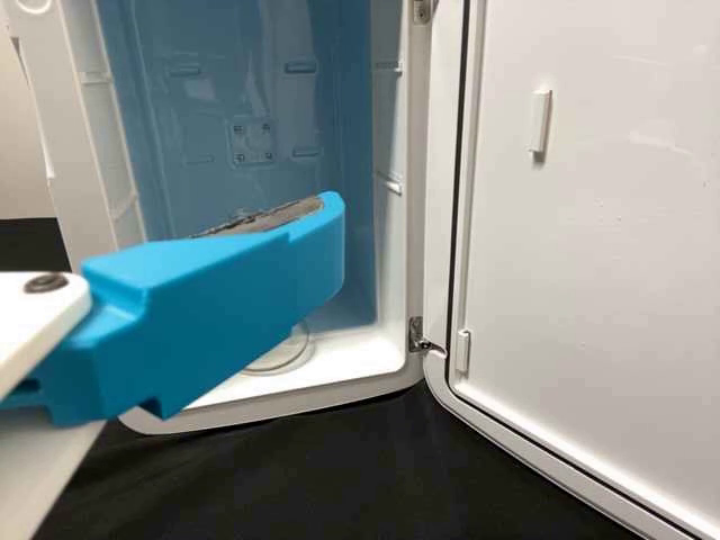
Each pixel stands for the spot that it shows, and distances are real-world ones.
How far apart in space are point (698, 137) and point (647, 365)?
12.2cm

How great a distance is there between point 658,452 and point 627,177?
0.515 ft

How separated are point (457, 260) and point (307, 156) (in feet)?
0.825

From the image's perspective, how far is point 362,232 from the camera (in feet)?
1.609

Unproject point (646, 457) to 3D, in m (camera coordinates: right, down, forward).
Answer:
(0.169, 0.109, 0.288)

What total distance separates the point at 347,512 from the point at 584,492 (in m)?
0.157

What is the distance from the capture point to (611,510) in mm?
311

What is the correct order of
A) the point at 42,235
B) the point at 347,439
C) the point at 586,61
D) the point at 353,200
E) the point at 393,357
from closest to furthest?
the point at 586,61, the point at 347,439, the point at 393,357, the point at 353,200, the point at 42,235

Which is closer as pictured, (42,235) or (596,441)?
(596,441)

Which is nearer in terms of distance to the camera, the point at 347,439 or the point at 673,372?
the point at 673,372

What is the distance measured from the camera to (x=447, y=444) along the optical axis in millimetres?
386

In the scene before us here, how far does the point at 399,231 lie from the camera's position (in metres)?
0.402

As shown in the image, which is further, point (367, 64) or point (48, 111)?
point (367, 64)

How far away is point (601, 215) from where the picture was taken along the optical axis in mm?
274

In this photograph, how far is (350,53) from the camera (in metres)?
0.461

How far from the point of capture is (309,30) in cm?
49.4

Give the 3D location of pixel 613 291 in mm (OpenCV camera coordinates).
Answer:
(146, 12, 279)

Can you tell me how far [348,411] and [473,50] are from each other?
0.299m

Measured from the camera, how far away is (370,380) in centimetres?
43.4

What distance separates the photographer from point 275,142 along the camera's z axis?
529 millimetres

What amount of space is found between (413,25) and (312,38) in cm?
19.3

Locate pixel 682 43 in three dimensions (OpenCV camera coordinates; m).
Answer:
(0.150, -0.104, 0.226)

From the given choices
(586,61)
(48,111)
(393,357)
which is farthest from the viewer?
(393,357)
